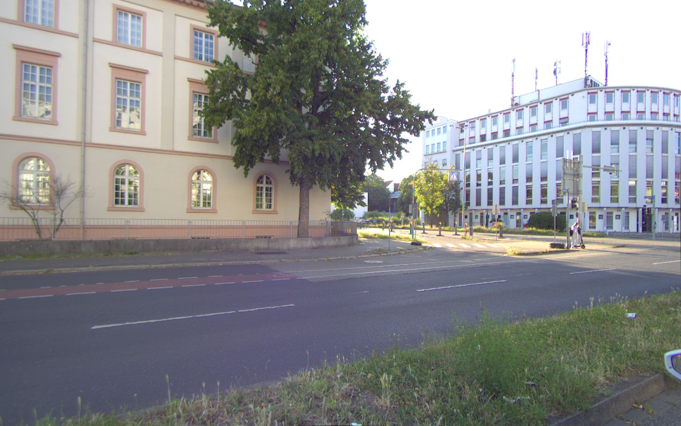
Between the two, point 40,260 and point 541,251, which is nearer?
point 40,260

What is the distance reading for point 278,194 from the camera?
21321mm

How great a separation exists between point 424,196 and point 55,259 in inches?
1898

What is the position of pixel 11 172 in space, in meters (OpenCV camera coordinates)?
(-14.57, -1.83, 15.36)

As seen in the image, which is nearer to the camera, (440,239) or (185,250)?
(185,250)

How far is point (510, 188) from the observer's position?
62.1 m

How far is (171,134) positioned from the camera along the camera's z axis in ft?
60.7

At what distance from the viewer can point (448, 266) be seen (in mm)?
11601

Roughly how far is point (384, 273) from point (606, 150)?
191ft

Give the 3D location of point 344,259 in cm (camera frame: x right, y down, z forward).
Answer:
(4, 173, 1437)

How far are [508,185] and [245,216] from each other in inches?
2177

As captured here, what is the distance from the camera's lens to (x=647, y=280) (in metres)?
8.75

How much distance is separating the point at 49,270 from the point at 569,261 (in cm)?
1753

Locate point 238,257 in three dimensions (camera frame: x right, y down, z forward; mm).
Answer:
(-3992, 1541, 13312)

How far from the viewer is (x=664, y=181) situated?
52242 mm

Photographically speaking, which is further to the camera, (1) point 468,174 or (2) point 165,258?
(1) point 468,174

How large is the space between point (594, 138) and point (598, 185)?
6.75 m

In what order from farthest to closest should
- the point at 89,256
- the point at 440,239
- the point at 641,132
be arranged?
the point at 641,132 → the point at 440,239 → the point at 89,256

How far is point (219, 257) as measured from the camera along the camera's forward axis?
13.3 meters

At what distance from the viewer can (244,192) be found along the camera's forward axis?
20.3 metres

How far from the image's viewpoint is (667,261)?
44.1 ft

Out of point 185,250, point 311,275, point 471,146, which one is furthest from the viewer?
point 471,146

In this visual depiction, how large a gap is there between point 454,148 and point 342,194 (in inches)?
1617
